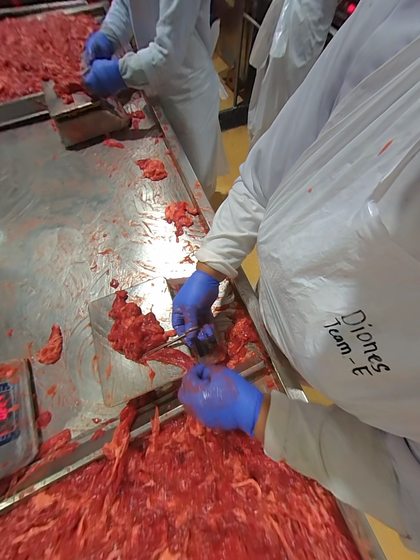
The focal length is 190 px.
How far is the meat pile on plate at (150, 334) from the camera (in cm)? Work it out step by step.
Edges: (113, 301), (192, 366)
Real span: about 21.2 cm
Span in pixels = sqrt((192 - 113)^2 + (366 - 301)^2) = 102 px
Depth = focal length * real span / span in pixels = 190 * 21.2 / 102 = 39.5 cm
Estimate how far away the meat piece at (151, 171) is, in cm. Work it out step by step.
Edges: (136, 164), (163, 164)
Real span: about 9.9 cm
Span in pixels = 163 - 136 = 27 px
Depth = focal length * real span / span in pixels = 190 * 9.9 / 27 = 69.7 cm
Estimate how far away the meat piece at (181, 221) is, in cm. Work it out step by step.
Edges: (198, 213), (176, 238)
Real span: about 11.5 cm
Span in pixels = sqrt((198 - 176)^2 + (238 - 213)^2) = 33 px
Depth = focal length * real span / span in pixels = 190 * 11.5 / 33 = 66.2 cm
